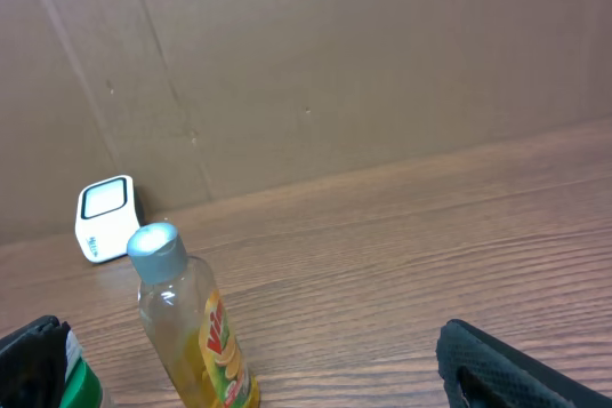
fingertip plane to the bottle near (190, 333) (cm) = 9.7
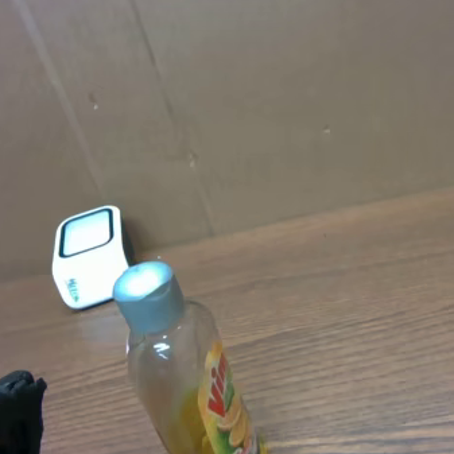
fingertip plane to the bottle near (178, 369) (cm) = 9.9
